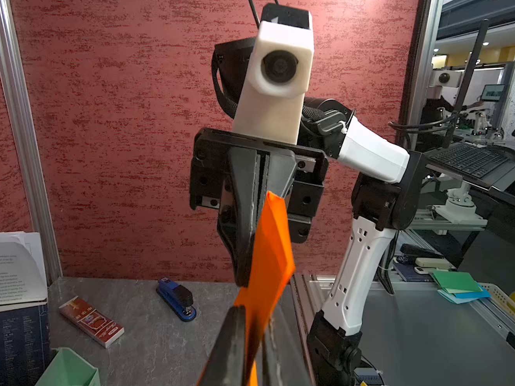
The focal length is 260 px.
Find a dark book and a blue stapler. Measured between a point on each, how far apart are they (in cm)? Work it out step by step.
Dark book: pixel (0, 348), depth ≈ 44.6 cm
Blue stapler: pixel (176, 298), depth ≈ 68.9 cm
Difference across the image ≈ 23.2 cm
Depth difference = 68.9 − 44.6 = 24.3 cm
Straight-line distance = √(difference across the image² + depth difference²) = √(23.2² + 24.3²) = 33.6 cm
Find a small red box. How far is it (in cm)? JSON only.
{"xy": [91, 320], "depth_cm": 64.1}
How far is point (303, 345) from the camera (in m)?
0.618
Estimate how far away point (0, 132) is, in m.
0.643
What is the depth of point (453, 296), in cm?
76.3
